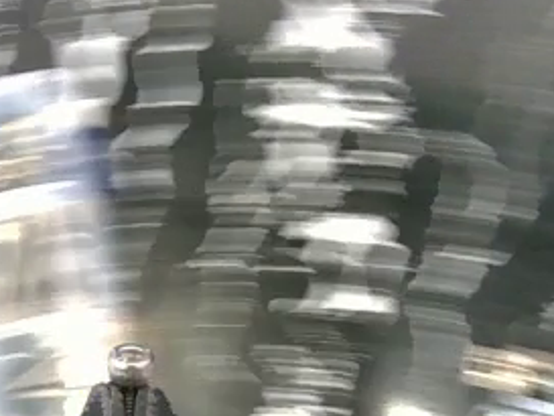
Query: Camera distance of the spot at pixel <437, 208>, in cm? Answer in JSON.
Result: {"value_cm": 32.9}
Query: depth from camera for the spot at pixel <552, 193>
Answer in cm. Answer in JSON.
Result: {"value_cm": 32.5}
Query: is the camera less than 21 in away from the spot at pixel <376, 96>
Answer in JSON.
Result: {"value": true}
